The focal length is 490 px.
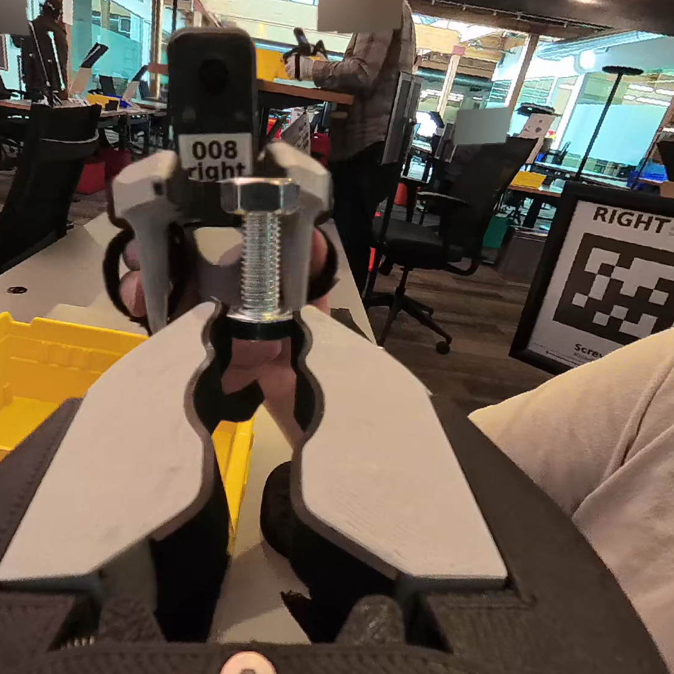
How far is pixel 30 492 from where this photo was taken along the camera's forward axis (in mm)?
68

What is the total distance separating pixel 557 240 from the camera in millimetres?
855

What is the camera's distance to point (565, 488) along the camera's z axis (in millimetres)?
388

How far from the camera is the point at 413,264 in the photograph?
2.517 metres

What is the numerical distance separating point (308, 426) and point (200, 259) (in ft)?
0.418

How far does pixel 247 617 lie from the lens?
0.365 meters

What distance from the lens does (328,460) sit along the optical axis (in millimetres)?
81

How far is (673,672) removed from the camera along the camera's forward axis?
0.294m

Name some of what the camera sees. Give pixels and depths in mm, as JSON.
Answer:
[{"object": "nut", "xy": [258, 316], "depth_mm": 119}, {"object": "bolt", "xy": [258, 250], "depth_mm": 114}]

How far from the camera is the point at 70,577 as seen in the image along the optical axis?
0.058 m

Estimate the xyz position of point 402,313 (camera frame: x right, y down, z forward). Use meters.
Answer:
(0.362, -0.129, 3.078)

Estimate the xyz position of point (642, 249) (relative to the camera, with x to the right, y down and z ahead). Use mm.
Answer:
(428, -123, 786)

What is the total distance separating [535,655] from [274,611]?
0.371 meters
